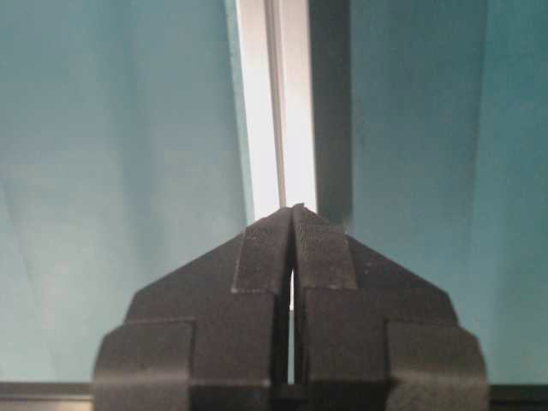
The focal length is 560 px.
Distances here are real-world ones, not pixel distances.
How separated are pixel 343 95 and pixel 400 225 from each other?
8.3 centimetres

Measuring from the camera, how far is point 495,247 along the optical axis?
32.3 centimetres

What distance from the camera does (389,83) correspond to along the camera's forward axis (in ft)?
0.944

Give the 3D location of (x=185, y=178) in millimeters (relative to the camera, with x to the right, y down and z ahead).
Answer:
(-48, -20, 313)

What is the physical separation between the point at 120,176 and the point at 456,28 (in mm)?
195

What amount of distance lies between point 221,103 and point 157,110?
0.116ft

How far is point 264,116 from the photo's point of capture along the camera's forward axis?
0.830ft

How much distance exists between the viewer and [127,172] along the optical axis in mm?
313

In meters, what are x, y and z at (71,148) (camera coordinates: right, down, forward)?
(-0.110, -0.036, 0.309)

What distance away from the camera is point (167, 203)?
32.0 cm

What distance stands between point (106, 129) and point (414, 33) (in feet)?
0.557

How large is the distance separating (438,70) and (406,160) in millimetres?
50

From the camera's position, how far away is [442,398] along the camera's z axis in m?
0.069

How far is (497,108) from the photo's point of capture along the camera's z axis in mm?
292

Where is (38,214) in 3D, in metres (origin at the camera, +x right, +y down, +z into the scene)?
(-0.136, 0.000, 0.325)

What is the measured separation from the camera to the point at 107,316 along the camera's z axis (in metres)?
0.355

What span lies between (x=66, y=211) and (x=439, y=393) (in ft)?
0.958

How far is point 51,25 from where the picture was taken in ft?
0.926
